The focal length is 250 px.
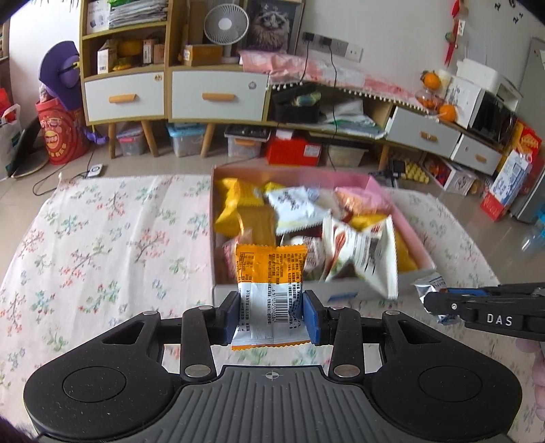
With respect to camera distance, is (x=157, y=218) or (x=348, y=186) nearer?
(x=157, y=218)

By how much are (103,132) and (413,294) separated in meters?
1.245

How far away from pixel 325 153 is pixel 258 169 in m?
0.855

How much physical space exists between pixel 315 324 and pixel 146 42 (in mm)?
1170

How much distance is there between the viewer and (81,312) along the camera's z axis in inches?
7.85

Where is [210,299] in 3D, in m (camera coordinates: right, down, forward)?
(-0.062, 0.063, 0.243)

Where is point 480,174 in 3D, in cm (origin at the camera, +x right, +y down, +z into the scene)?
(131.7, -38.7, 118.9)

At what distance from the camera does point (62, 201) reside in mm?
302

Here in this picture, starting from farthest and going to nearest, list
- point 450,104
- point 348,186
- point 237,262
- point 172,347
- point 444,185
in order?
point 444,185, point 450,104, point 348,186, point 172,347, point 237,262

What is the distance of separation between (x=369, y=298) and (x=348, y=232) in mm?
84

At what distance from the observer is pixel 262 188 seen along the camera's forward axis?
35.3cm

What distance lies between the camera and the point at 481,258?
1.172ft

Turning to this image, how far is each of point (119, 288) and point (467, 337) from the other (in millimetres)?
421

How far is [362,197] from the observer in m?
0.317

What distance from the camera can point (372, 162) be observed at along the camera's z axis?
1.231 m

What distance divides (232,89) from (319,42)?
0.511 m

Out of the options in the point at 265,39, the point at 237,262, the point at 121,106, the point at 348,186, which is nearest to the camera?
the point at 237,262

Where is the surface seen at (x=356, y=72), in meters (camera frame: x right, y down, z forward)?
(0.355, -0.695, 0.883)

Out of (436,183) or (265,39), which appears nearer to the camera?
(265,39)

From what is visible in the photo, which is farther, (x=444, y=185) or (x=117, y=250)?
(x=444, y=185)

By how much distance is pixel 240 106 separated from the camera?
2.902ft

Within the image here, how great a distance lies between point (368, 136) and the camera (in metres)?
0.989

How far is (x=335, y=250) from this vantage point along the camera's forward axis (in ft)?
0.779
